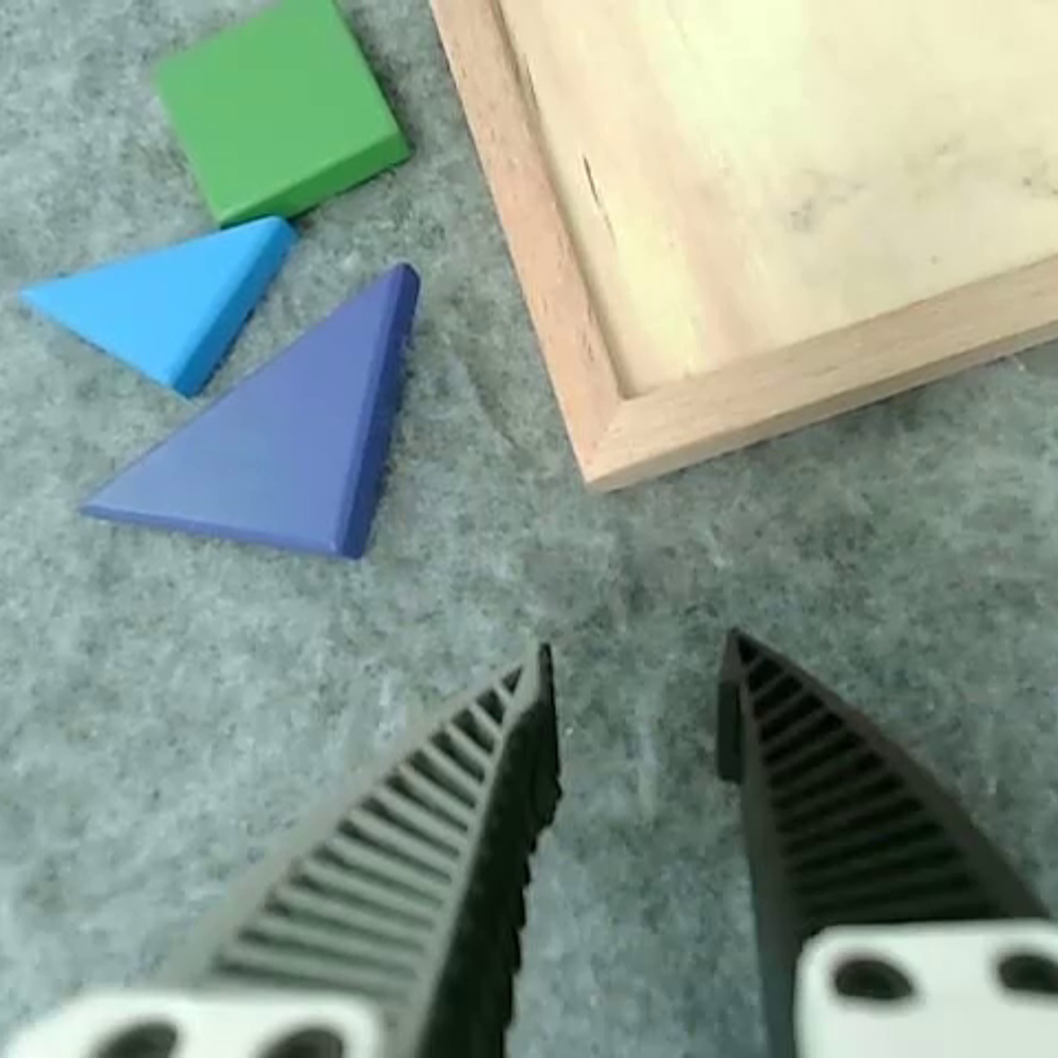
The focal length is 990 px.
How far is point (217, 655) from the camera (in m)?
0.15
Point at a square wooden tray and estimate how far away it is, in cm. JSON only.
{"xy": [596, 333], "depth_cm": 14.5}
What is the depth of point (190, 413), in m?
0.16
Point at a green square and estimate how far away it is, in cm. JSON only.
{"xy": [278, 106], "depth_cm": 15.9}
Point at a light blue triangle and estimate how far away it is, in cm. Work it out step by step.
Pixel: (166, 300)
Opposite edges: (154, 252), (196, 394)
Size in the image = √((196 − 154)² + (394 − 252)²) = 148 px
Actual size ≈ 2.4 cm
Depth = focal length × actual size / size in the image = 990 × 2.4 / 148 = 16.1 cm
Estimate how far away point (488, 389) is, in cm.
15.3
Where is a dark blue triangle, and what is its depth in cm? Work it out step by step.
Pixel: (274, 433)
Opposite edges: (242, 382), (365, 543)
Size in the image = √((365 − 242)² + (543 − 382)²) = 203 px
Actual size ≈ 3.2 cm
Depth = focal length × actual size / size in the image = 990 × 3.2 / 203 = 15.6 cm
